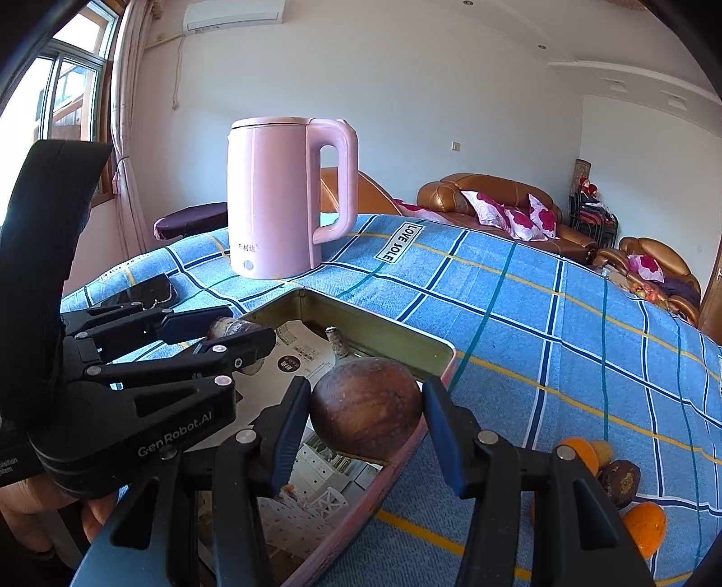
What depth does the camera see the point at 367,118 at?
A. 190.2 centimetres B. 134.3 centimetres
A
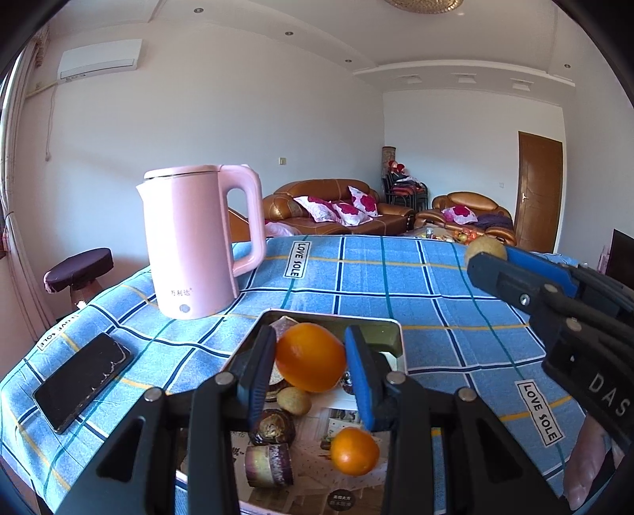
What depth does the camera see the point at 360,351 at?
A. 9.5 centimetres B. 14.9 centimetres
A
